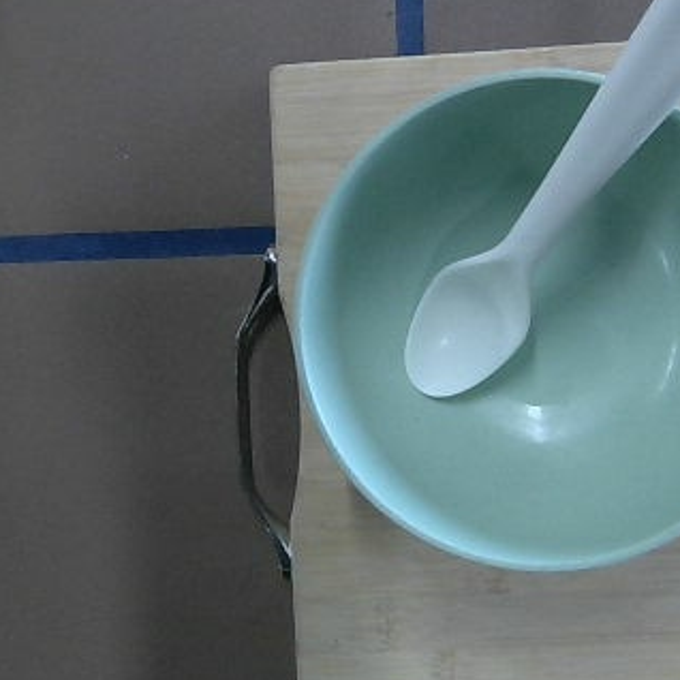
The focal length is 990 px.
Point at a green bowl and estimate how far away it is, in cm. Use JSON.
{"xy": [629, 424], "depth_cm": 30.3}
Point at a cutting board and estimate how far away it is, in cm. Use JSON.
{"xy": [629, 661], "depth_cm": 33.7}
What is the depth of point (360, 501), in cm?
34.2
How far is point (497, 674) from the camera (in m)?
0.339
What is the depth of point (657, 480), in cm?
27.9
